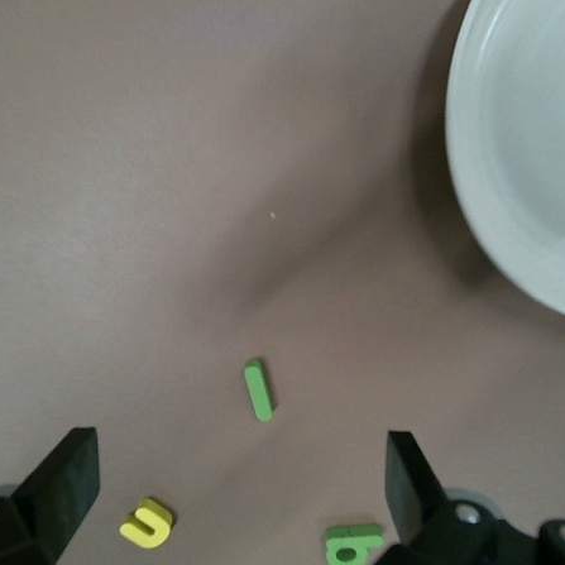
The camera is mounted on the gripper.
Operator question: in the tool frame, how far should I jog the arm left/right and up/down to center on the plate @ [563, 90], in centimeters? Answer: 13.7 centimeters right, then 13.0 centimeters up
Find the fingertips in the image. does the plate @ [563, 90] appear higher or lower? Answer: higher
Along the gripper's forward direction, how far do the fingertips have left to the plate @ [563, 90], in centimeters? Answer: 6.5 centimeters
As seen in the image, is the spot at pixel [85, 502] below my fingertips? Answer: yes
